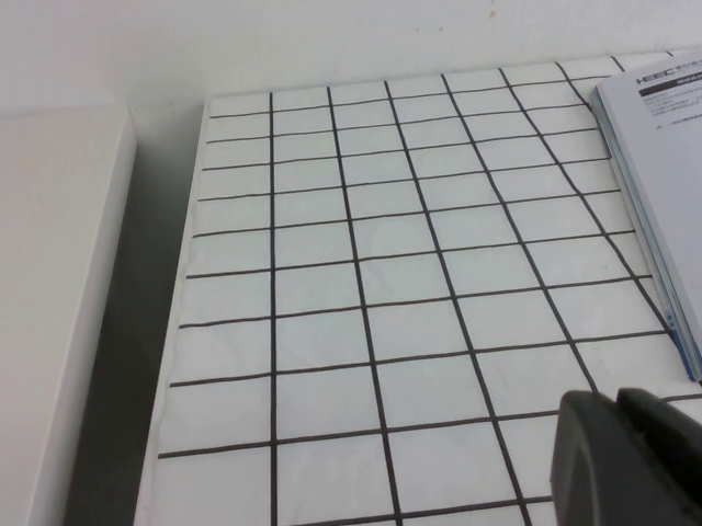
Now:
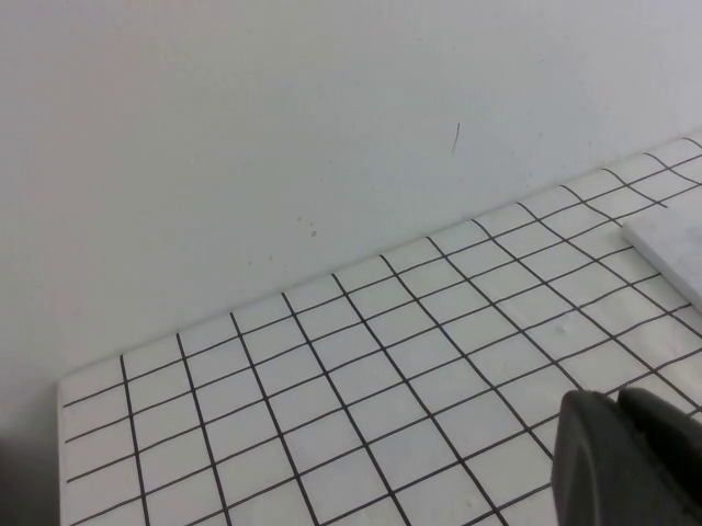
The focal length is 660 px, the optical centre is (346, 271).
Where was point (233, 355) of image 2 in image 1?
[379, 113]
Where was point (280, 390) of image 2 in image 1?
[421, 148]
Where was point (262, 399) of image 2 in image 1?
[402, 151]
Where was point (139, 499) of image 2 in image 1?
[268, 196]
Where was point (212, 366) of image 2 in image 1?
[357, 117]
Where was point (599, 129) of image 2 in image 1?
out of view
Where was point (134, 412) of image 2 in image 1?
[275, 134]
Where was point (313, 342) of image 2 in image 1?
[464, 118]
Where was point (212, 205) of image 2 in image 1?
out of view
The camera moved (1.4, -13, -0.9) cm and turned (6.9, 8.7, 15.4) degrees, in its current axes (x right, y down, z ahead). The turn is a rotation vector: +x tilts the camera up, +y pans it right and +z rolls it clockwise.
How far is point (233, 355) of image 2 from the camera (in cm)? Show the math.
In image 1: (379, 113)
Lens distortion: small
Corrected for the turn = (379, 113) rotated by (-6.9, -8.7, -15.4) degrees = (248, 204)
Disparity in y = 204 - 355 = -151 px
Pixels from centre = 204 - 271 = -67 px
Depth = (focal length * move down - pixels from centre * move ahead) / disparity = (660 * (-13) - (-67) * (-0.9)) / (-151) = (-8580 - 60.3) / (-151) = -8640.3 / (-151) = 57.2 cm
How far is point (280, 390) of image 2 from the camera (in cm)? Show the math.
In image 1: (421, 148)
Lens distortion: small
Corrected for the turn = (421, 148) rotated by (-6.9, -8.7, -15.4) degrees = (297, 226)
Disparity in y = 226 - 390 = -164 px
Pixels from centre = 226 - 271 = -45 px
Depth = (focal length * move down - pixels from centre * move ahead) / disparity = (660 * (-13) - (-45) * (-0.9)) / (-164) = (-8580 - 40.5) / (-164) = -8620.5 / (-164) = 52.6 cm
